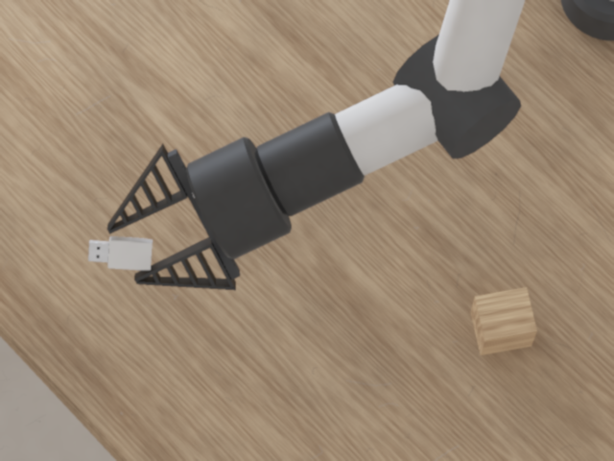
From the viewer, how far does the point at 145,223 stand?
1344mm

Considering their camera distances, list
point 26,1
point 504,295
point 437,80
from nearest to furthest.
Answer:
point 437,80
point 504,295
point 26,1

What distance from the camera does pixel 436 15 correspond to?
4.596 feet

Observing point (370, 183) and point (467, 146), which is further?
point (370, 183)

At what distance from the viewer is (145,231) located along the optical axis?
1.342 metres

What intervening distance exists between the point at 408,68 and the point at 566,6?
252 millimetres

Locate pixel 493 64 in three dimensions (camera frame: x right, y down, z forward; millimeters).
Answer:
(107, -95, 1153)

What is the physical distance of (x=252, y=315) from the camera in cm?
132.2

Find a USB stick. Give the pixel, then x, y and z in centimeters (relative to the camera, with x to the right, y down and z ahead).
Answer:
(122,253), at (-11.1, 1.4, 120.5)

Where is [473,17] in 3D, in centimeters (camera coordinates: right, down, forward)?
(9.3, -11.9, 112.7)

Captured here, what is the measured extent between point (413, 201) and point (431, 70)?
0.197m

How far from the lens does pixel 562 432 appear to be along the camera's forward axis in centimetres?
129.6

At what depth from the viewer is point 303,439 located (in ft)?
4.241

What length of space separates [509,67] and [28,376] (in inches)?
32.39

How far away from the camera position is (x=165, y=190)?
1192 mm

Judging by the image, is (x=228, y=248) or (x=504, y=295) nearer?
(x=228, y=248)

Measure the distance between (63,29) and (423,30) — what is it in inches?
9.82

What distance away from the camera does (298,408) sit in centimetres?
130.0
